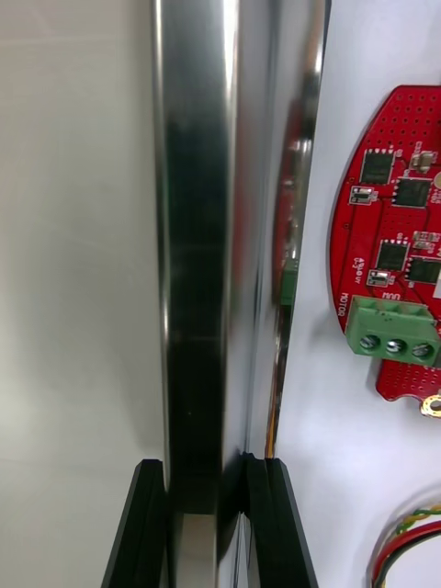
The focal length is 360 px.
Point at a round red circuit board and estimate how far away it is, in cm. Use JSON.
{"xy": [395, 239], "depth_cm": 7.9}
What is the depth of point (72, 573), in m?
0.139
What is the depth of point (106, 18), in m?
0.071
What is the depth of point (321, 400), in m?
0.099
